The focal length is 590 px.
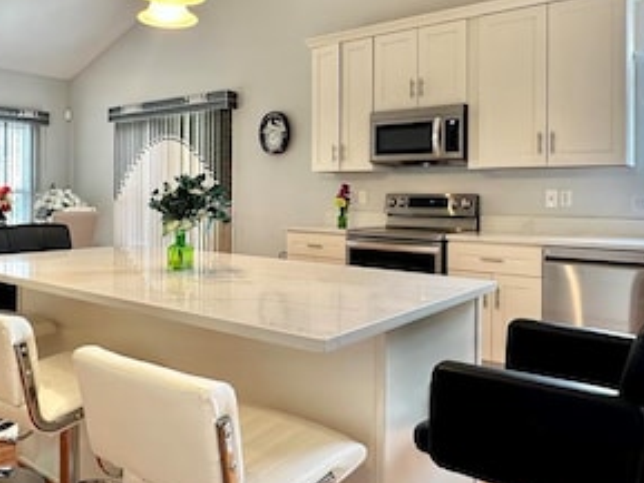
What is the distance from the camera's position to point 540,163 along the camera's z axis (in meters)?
3.83

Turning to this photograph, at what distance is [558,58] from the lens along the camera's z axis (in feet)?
12.1

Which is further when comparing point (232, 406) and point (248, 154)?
point (248, 154)

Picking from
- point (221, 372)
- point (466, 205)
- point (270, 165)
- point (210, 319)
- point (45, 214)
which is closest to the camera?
point (210, 319)

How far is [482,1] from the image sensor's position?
4.18 m

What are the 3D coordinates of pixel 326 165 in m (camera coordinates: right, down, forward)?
(0.02, -0.64, 4.81)

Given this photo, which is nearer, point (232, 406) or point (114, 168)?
point (232, 406)

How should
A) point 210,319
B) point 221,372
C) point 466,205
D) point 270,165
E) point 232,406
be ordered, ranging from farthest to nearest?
point 270,165, point 466,205, point 221,372, point 210,319, point 232,406

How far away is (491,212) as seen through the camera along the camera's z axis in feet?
14.1

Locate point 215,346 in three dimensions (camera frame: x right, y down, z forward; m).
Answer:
(-0.34, 0.32, 1.83)

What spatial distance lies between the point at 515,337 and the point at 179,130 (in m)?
5.17

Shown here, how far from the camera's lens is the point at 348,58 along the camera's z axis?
4.61m

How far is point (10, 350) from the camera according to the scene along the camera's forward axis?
150cm

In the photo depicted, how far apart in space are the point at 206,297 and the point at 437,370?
666 millimetres

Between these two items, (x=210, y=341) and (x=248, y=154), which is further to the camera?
(x=248, y=154)

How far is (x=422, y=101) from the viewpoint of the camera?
4.24 metres

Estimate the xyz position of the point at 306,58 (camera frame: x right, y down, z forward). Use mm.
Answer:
(-158, -1671, 5185)

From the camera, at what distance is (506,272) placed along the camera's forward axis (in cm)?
366

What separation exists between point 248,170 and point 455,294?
4.23 meters

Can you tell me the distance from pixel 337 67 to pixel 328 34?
0.36 metres

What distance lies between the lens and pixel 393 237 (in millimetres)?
4092

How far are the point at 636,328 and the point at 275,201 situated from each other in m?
3.22

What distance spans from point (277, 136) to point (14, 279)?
3.65 metres
